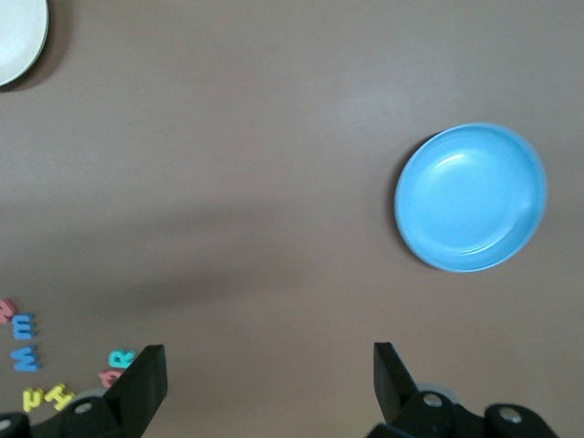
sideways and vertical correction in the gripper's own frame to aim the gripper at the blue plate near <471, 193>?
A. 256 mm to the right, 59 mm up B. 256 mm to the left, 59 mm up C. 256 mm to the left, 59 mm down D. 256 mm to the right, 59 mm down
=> A
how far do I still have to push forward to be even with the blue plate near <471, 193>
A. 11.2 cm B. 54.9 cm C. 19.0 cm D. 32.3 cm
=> D
